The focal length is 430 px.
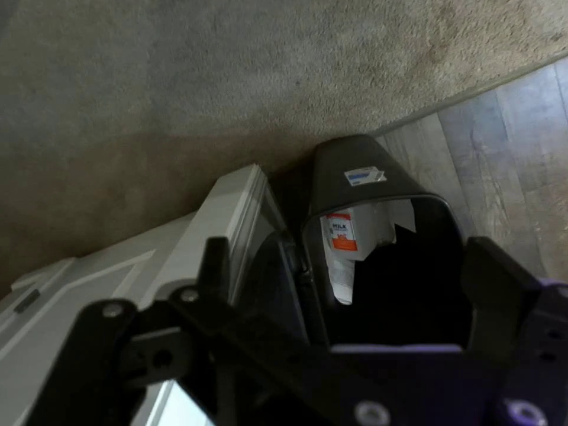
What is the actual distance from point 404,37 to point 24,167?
1.203 metres

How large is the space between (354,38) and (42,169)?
1.026m

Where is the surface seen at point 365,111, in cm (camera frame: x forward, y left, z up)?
(123.6, -23.0, 28.6)

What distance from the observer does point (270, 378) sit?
0.081 m

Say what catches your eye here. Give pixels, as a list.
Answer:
- milk carton [345, 231]

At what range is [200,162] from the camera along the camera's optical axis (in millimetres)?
1317

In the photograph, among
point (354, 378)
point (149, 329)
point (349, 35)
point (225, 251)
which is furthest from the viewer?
point (349, 35)

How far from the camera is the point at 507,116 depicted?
48.07 inches

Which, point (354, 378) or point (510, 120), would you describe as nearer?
point (354, 378)

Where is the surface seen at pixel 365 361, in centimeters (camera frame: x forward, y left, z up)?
(9.6, -1.8, -3.2)

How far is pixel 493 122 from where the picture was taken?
122.8 cm

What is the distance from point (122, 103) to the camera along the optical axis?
1257 millimetres

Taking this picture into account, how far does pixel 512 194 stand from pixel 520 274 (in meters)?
1.308

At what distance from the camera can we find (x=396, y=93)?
121.4 cm

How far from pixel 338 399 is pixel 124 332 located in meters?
0.053

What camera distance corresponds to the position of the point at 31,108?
1.275 m

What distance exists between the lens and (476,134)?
1241 mm

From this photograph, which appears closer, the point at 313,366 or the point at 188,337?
the point at 313,366
